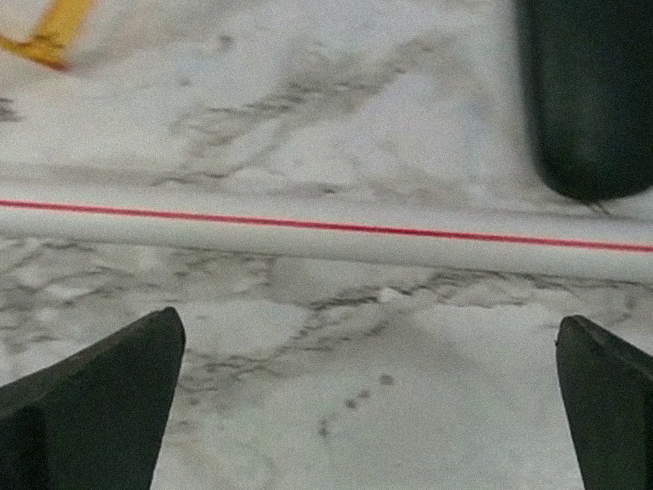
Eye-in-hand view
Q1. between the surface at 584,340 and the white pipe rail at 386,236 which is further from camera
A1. white pipe rail at 386,236

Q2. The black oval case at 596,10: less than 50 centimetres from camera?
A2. yes

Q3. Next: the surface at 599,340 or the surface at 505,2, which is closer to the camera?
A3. surface at 599,340

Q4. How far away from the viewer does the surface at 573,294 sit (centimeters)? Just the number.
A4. 26.8

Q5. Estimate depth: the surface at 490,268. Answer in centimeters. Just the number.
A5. 25.9

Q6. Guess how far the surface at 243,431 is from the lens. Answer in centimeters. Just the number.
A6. 29.3

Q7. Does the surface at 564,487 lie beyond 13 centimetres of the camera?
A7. yes

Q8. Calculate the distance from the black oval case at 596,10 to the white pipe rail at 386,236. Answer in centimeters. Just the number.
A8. 11.8

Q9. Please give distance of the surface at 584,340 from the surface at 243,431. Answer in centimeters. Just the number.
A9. 20.3

